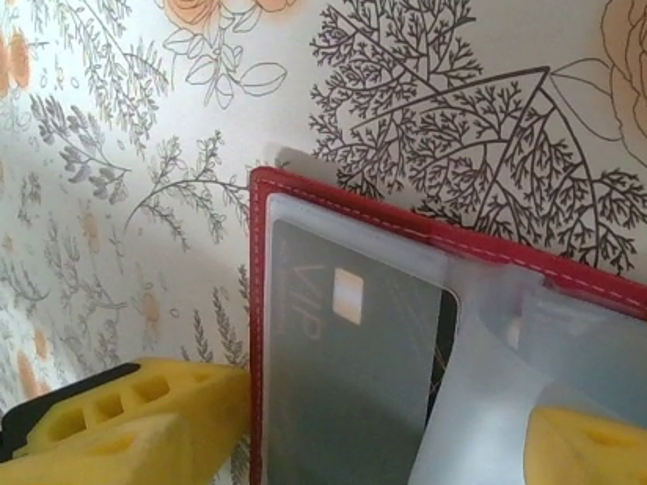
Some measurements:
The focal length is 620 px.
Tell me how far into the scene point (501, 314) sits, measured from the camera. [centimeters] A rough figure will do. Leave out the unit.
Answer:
11
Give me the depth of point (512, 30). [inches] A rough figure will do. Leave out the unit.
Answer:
4
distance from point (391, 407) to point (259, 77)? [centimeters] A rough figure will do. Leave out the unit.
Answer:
9
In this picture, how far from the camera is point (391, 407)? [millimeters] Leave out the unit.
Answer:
130
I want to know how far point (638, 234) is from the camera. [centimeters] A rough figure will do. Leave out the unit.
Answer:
9
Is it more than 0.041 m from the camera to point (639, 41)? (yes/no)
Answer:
Yes.
